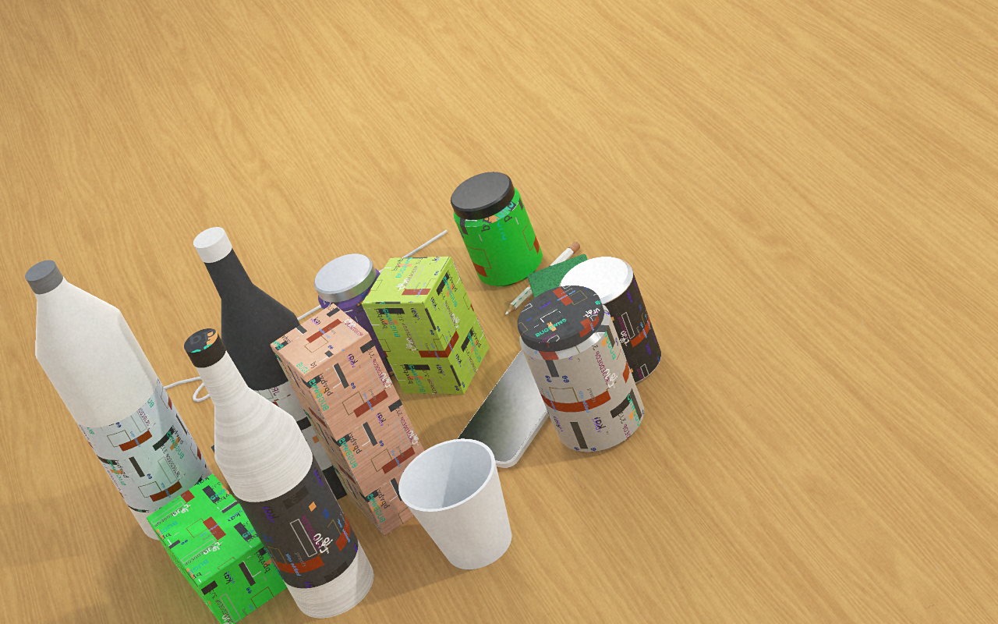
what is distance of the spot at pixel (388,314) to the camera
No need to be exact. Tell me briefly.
About 1.8 m from the camera.
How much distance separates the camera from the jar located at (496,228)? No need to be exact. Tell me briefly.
Somewhere near 1.9 m.
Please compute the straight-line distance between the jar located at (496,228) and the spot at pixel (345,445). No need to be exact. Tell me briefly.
Approximately 0.4 m.
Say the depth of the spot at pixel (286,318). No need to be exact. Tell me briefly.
The camera is 1.7 m from the spot at pixel (286,318).
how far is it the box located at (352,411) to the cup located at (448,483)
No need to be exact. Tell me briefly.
~0.1 m
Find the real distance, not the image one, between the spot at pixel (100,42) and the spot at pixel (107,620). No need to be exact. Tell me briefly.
roughly 1.3 m
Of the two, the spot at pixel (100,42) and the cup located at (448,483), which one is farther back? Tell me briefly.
The spot at pixel (100,42).
